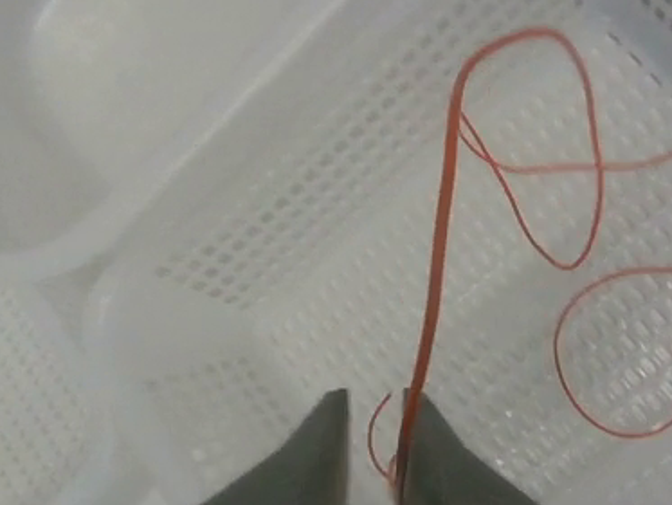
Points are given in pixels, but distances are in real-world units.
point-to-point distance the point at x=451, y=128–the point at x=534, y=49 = 61 mm
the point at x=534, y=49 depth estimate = 381 mm
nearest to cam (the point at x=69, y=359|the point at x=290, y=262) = the point at x=69, y=359
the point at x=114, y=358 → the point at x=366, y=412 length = 140 mm
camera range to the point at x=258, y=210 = 365 mm
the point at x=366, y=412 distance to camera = 393 mm
